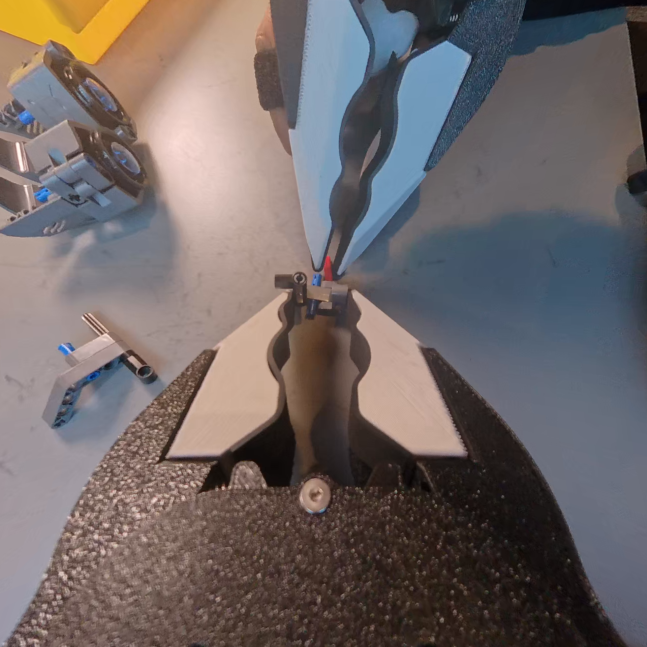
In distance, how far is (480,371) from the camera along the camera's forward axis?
0.145 metres

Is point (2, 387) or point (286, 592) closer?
point (286, 592)

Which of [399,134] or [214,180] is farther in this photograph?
[214,180]

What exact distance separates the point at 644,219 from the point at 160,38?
0.351 metres

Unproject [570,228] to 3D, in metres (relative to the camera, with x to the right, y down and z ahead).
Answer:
(0.148, -0.057, 0.163)

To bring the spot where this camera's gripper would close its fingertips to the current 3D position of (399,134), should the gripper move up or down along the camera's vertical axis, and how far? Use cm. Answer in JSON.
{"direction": "up", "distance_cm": 6.6}

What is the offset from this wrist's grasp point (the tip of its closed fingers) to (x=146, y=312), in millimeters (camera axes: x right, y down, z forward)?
(-100, 8, 1)

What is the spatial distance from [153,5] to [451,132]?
0.265 m

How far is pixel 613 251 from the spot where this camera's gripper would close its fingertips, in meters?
0.173

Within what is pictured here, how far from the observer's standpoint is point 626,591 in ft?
0.395

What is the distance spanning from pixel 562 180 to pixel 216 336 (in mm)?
232

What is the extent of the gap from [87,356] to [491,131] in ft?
0.899

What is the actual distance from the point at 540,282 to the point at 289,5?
0.567 ft

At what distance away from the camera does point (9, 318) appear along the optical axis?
15.2 centimetres

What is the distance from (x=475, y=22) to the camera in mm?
100

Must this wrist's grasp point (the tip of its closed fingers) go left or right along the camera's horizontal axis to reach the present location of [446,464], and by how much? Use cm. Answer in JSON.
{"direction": "right", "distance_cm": 2.8}

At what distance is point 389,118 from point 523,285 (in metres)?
0.116

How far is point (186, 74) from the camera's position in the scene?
0.194 m

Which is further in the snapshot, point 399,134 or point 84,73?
point 84,73

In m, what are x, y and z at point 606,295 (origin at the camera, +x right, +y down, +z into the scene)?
(0.160, -0.016, 0.154)

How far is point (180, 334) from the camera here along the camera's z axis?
15.0 centimetres

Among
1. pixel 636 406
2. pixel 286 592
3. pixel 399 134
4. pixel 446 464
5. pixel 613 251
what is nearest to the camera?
pixel 286 592

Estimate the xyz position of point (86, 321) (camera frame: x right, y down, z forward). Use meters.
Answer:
(-0.127, -0.001, 0.146)

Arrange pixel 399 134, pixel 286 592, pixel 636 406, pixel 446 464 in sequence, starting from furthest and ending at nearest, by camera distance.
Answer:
pixel 636 406, pixel 399 134, pixel 446 464, pixel 286 592

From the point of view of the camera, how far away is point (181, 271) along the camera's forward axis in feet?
0.523

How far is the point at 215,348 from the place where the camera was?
3.80 inches

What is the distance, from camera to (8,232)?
139mm
